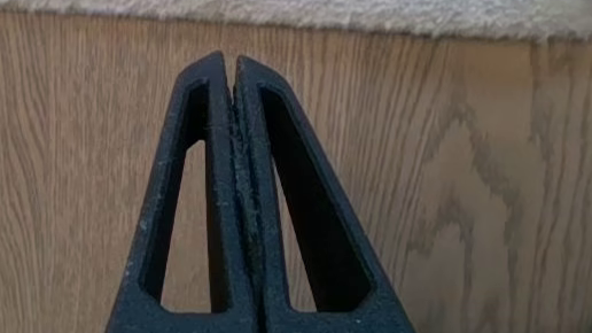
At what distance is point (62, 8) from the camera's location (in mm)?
436

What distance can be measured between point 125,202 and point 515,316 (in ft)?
0.991

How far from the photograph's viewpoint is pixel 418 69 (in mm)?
496

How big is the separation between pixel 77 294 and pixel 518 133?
1.081 ft

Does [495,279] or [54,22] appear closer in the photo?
[54,22]

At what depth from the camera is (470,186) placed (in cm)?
53.9

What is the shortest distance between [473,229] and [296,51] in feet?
0.608

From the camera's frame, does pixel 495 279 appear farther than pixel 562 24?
Yes

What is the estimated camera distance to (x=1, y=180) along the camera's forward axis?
488 mm

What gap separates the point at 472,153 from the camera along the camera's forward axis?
1.731 feet

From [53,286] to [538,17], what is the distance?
374 mm

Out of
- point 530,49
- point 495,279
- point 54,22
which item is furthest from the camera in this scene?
point 495,279

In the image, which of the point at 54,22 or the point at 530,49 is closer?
the point at 54,22

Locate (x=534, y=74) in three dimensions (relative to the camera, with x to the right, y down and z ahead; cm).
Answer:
(15.0, -6.1, 50.9)

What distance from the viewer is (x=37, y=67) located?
45.8 cm

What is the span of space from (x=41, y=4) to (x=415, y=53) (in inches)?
9.45

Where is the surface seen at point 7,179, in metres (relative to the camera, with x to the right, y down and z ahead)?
(-0.200, 0.010, 0.488)

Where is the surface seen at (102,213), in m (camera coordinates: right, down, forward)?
(-0.137, 0.033, 0.509)

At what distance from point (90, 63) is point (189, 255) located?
0.503 ft

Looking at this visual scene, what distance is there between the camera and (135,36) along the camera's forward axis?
0.459 meters

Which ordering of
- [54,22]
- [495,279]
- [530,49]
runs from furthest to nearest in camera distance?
[495,279] > [530,49] > [54,22]

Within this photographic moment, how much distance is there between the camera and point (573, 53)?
0.506m

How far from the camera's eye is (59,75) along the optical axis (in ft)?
1.518
